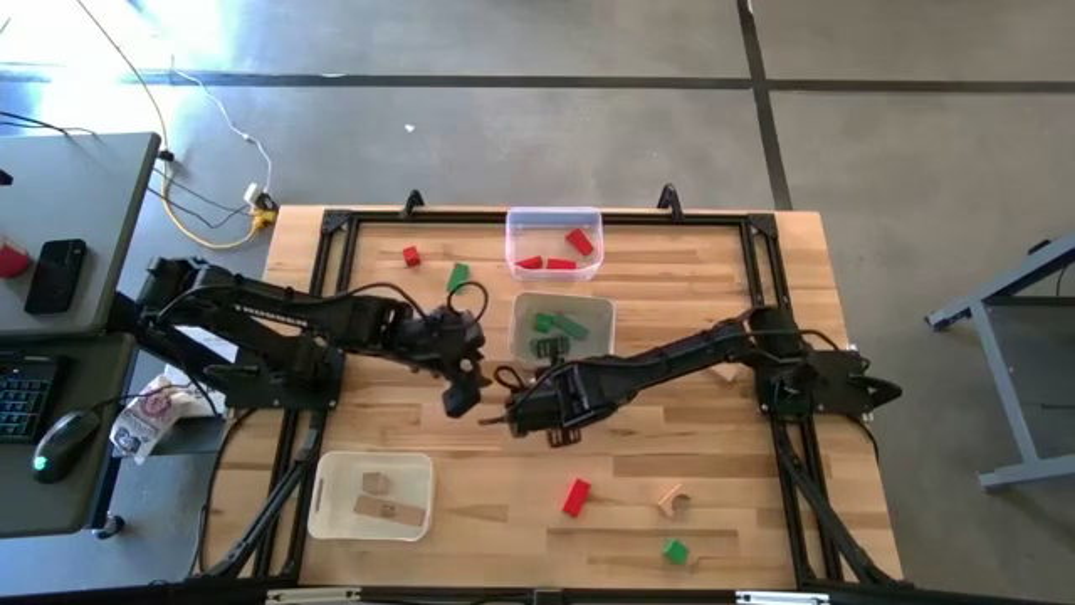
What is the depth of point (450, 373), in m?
0.822
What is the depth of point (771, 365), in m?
0.674
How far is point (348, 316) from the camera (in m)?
0.700
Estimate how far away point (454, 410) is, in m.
0.790
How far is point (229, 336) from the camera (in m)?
0.791
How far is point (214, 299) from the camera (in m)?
0.655
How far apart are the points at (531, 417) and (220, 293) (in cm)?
42.2
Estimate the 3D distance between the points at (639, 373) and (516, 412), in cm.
17.6
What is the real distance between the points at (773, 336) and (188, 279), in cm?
76.9
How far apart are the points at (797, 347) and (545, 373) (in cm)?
36.8
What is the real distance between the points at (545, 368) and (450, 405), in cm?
16.1
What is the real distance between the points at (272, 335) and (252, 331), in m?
0.042
